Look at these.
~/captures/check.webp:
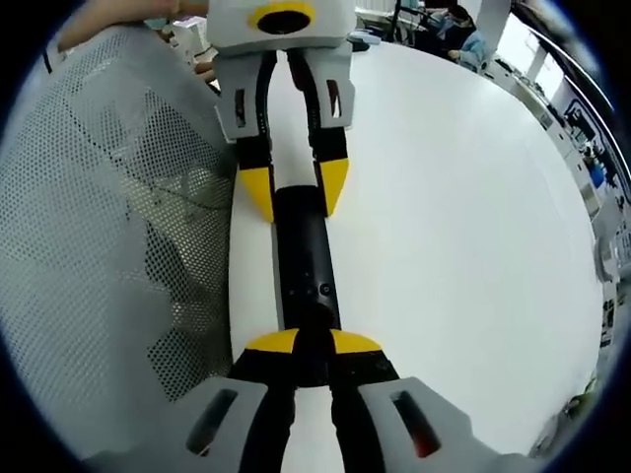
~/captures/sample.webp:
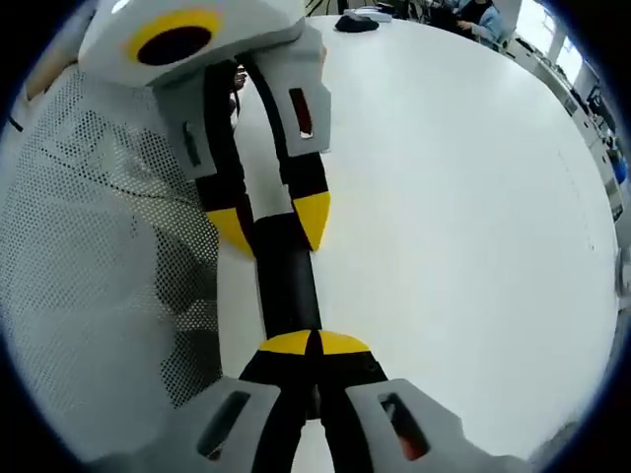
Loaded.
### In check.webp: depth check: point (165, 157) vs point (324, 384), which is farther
Looks like point (165, 157).

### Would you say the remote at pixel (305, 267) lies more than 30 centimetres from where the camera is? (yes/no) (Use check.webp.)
no

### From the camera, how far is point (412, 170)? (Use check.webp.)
About 19.5 centimetres from the camera.

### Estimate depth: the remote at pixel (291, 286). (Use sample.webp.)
It's 13.4 centimetres away.

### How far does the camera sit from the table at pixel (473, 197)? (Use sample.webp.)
14.9 centimetres.

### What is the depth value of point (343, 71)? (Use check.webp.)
It's roughly 10.3 centimetres from the lens.

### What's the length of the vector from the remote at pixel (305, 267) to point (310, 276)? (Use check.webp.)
Around 0.7 centimetres, point to point.

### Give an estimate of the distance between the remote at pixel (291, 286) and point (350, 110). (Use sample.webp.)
Straight line: 18.3 centimetres.

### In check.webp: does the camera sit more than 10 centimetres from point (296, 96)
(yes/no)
yes

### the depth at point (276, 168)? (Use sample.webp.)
About 17.6 centimetres.

